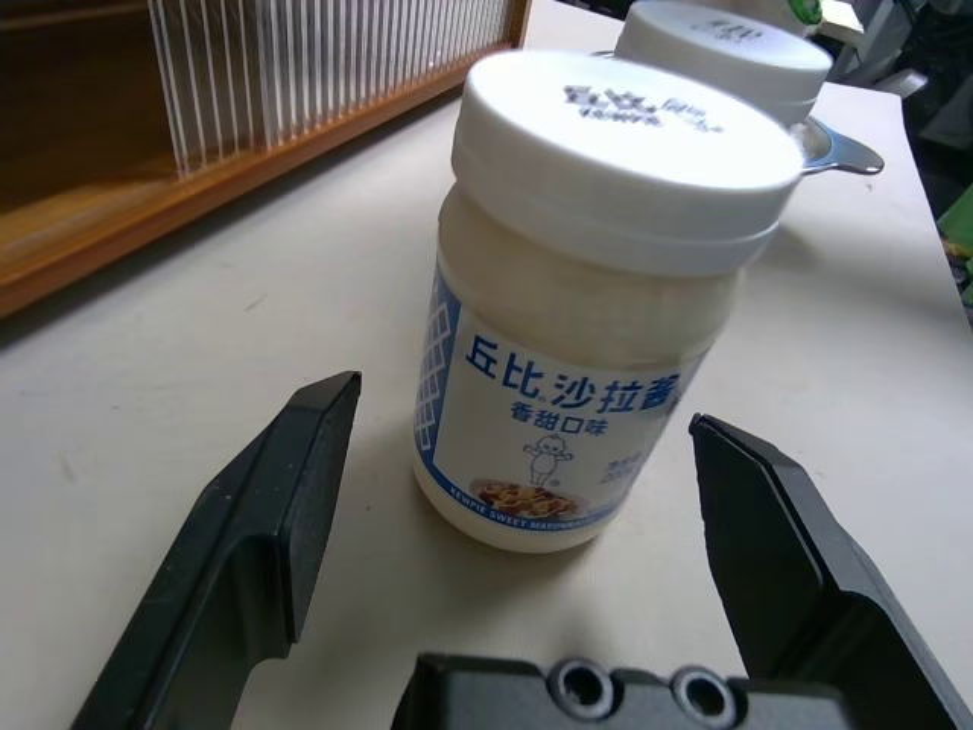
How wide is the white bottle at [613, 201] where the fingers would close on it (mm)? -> That'd be about 53mm.
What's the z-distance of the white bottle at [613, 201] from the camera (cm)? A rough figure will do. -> 8cm.
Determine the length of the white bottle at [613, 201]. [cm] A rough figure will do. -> That's around 11cm.
